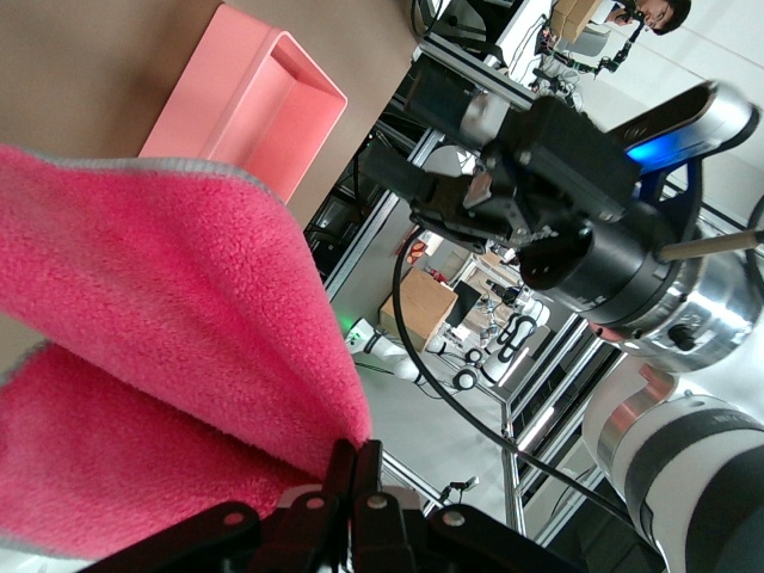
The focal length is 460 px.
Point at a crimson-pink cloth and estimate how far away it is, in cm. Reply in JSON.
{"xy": [192, 384], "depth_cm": 15.8}
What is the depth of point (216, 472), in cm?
16.3
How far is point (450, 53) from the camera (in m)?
1.046
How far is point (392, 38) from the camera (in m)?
0.965
